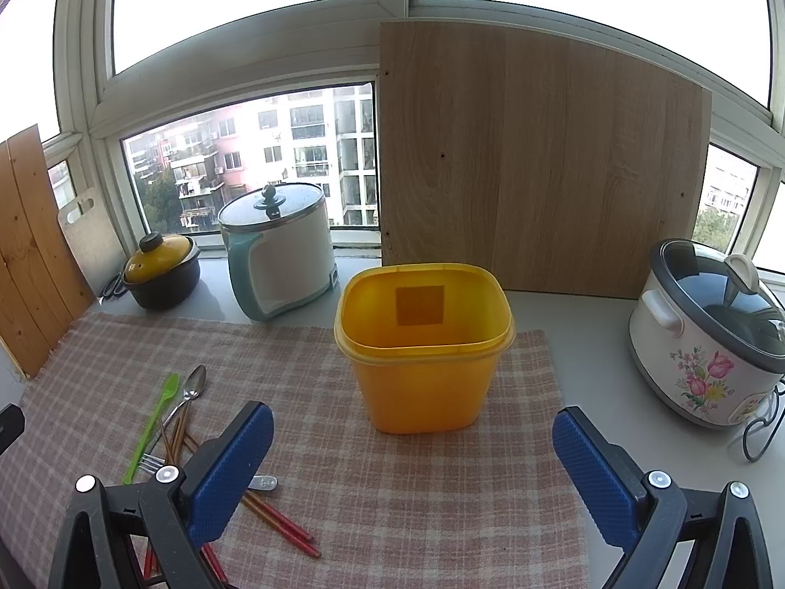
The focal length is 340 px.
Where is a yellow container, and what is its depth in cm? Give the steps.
Pixel: (424, 334)
Endpoints: (421, 264), (430, 431)
Apparent size = √((430 − 421)² + (431 − 264)²) = 167 px
Actual size ≈ 16.7 cm
Depth = focal length × actual size / apparent size = 340 × 16.7 / 167 = 34.0 cm
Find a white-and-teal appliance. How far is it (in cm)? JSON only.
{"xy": [275, 230], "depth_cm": 40.7}
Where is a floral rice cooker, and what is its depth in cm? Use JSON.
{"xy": [695, 317], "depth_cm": 26.1}
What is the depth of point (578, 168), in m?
0.42
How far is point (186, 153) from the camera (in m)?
0.55
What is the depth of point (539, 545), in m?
0.23
